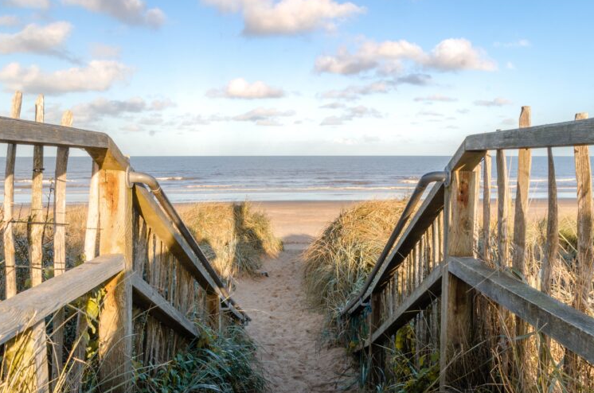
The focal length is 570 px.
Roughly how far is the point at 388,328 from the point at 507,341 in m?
2.24

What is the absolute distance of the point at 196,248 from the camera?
14.7 ft

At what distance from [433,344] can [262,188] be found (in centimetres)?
3171

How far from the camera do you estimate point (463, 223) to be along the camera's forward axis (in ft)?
9.88

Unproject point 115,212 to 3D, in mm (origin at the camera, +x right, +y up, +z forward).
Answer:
(-947, -82, 3015)

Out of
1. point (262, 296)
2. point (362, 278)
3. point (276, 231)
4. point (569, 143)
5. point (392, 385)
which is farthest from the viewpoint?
point (276, 231)

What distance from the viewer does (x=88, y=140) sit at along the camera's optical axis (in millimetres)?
2569

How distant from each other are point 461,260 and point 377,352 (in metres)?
2.83

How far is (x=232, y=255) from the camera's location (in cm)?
969

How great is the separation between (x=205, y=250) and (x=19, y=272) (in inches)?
171

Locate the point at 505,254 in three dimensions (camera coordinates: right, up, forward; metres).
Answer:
(1.03, -0.29, 2.77)

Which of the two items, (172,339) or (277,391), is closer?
(172,339)

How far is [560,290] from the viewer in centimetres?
260

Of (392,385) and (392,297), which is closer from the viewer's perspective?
(392,385)

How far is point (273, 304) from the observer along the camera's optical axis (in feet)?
29.1

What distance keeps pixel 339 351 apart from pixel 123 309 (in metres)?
4.08

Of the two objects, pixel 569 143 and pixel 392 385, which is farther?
pixel 392 385

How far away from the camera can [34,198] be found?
2.37 meters

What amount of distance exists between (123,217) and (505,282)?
193 cm

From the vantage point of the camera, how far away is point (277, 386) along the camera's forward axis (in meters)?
5.59

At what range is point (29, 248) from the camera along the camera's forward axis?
2432mm

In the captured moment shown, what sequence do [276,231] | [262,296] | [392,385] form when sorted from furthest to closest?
[276,231], [262,296], [392,385]

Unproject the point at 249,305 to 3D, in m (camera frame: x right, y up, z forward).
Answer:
(-0.73, -1.70, 8.88)
